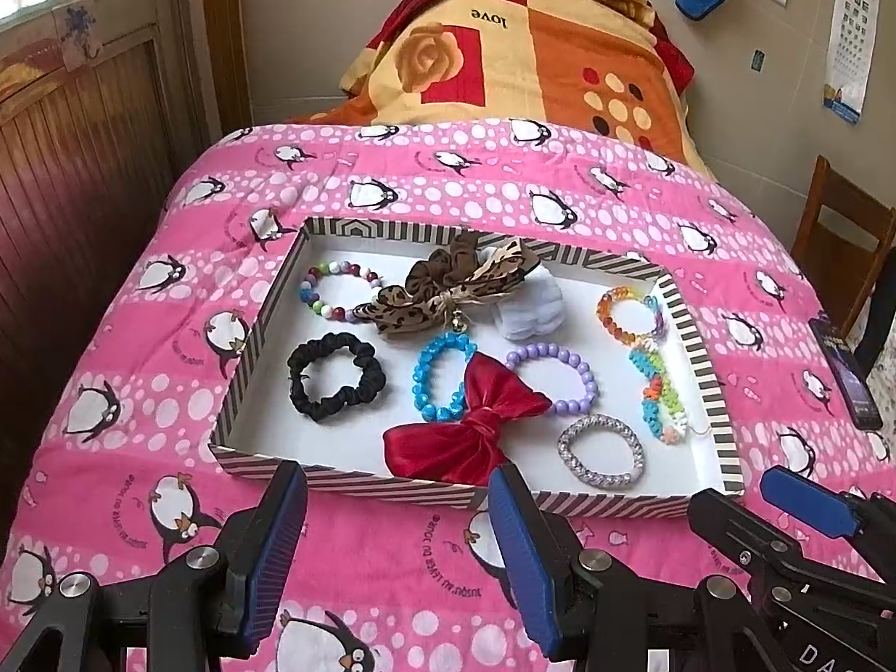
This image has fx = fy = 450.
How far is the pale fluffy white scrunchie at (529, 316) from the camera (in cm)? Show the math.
Real size ≈ 4.0 cm
Edge pixels: (516, 289), (548, 334)
Apparent size = √((548 − 516)² + (334 − 289)²) = 55 px
Distance = focal length × real size / apparent size = 450 × 4.0 / 55 = 32.7 cm
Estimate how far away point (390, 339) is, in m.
0.324
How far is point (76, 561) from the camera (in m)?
0.205
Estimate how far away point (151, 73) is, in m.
0.471
